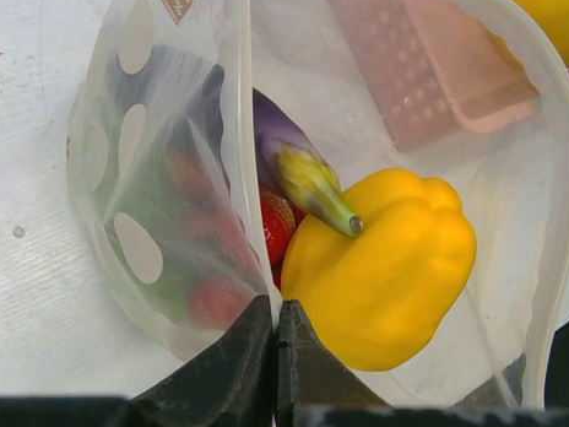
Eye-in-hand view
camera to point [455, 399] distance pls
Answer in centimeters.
Roughly 39.3 centimetres from the viewpoint.
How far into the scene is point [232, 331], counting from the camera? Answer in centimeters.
Estimated at 11.2 centimetres.
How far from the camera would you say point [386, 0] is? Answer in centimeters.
Estimated at 35.9 centimetres.
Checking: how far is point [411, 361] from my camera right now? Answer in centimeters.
It's about 38.7 centimetres away.
